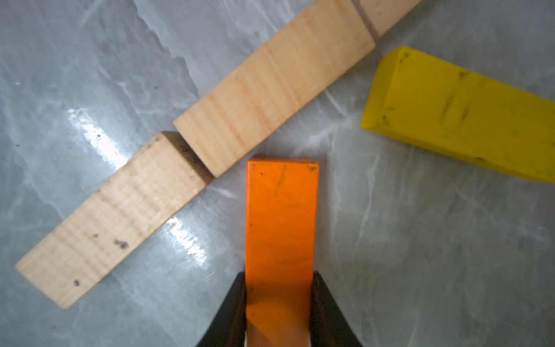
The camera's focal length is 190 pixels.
[request] I'd like to know the distance between the orange block at (281, 210) and the spot at (53, 281). I need it in inches. Digits only.
[reply] 3.7
[request] Could you tell me how far apart the spot at (473, 236) and the spot at (82, 115) really are? I need it in inches. Digits only.
[reply] 7.7
[request] Compute the depth of the orange block at (281, 210) in camera coordinates. I need it in inches. Digits only.
[reply] 3.1
[request] In three-dimensional space, how far apart are the spot at (294, 88) and the spot at (460, 323)? I need it in inches. Digits only.
[reply] 6.2
[request] What's the camera's distance to the spot at (294, 88)? I need it in inches. Digits only.
[reply] 2.8
[request] Could you estimate how far the spot at (82, 115) is from the camera? I need it in inches. Digits only.
[reply] 3.2
[request] Please tell me the depth of the spot at (233, 249) as seen from the camera. I need it in inches. Digits only.
[reply] 3.7
